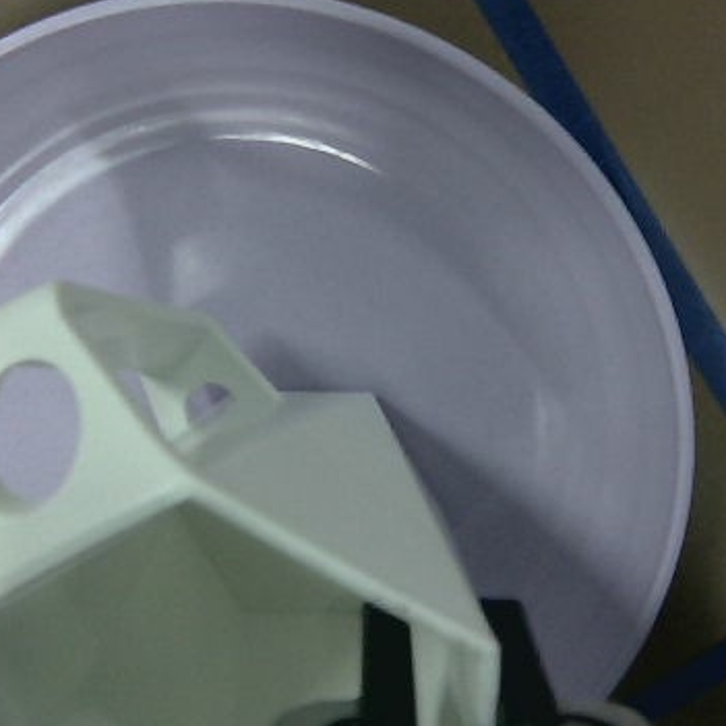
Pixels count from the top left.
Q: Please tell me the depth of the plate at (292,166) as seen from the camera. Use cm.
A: 21.8 centimetres
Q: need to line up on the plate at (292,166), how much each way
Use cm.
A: Left 3.2 centimetres; up 8.3 centimetres
